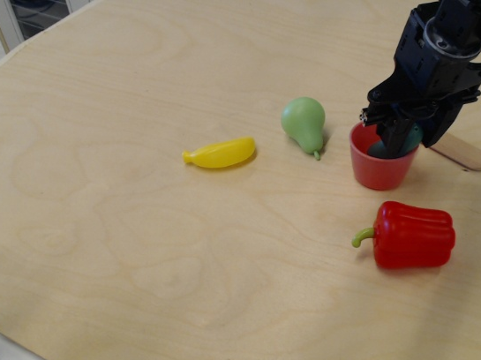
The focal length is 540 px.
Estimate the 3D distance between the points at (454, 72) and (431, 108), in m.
0.044
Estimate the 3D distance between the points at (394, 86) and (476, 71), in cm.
6.9
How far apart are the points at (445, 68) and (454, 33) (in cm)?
2.8
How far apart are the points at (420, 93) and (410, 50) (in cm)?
3.1
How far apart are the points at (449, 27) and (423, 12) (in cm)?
3.4
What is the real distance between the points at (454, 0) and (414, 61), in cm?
5.9
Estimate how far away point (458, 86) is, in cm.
39.7
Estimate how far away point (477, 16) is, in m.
0.323
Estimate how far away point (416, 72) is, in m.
0.385
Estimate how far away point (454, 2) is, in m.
0.331
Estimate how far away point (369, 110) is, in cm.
39.5
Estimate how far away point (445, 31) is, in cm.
34.7
